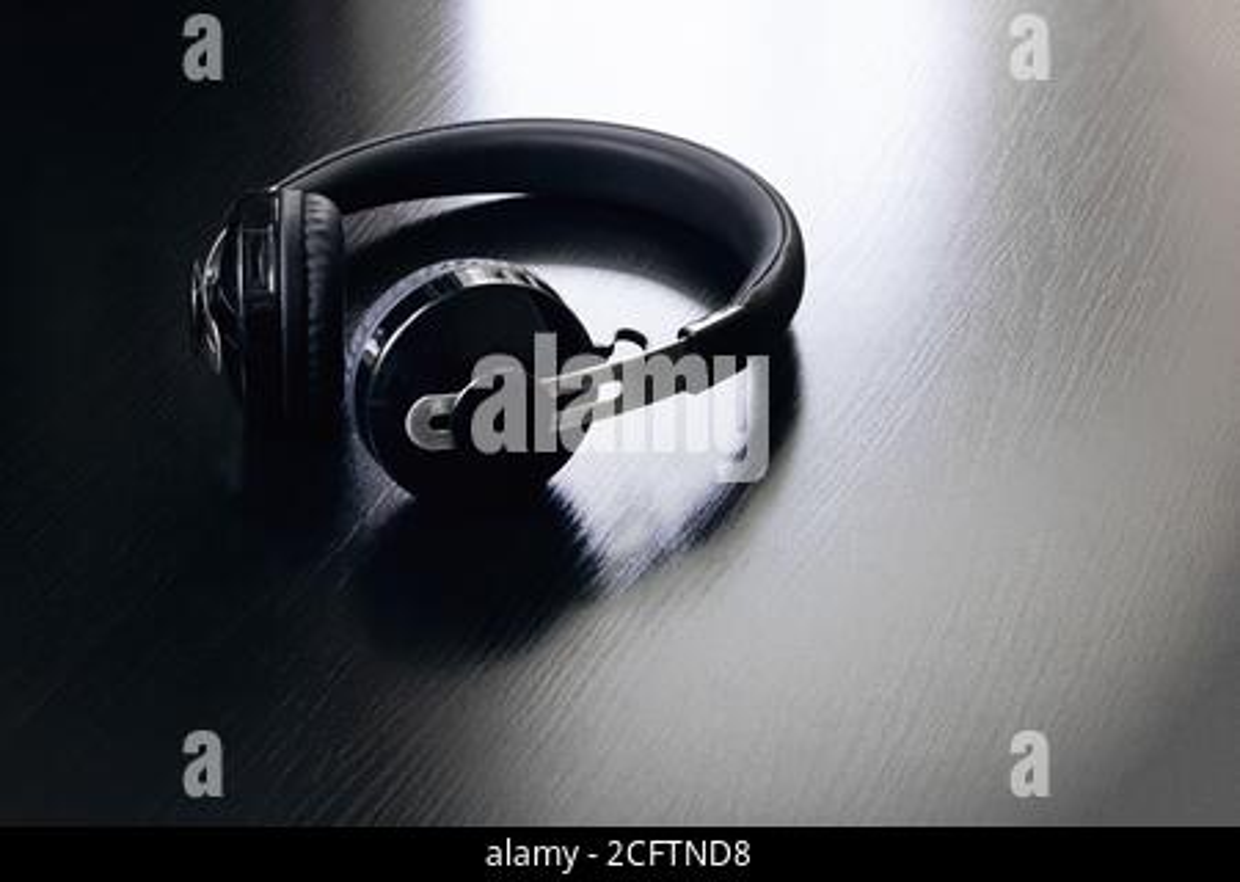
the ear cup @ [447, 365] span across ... 67 mm
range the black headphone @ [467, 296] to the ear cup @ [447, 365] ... 21 mm
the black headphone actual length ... 174 mm
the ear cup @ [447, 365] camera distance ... 1022 mm
